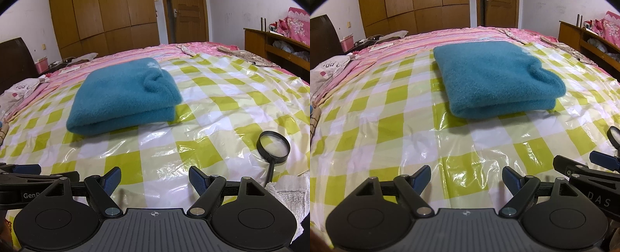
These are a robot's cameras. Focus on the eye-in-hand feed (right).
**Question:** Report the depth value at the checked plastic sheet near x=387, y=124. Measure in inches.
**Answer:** 9.4 in or so.

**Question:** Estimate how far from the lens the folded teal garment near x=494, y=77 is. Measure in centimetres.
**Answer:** Roughly 21.2 cm.

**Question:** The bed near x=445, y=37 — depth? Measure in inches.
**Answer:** It's 28.8 in away.

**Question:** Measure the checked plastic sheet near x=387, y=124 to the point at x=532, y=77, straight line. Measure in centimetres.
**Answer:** roughly 27.8 cm

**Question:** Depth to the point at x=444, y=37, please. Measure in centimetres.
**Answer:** Roughly 73.3 cm.

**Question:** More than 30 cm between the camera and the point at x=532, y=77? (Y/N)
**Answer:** N

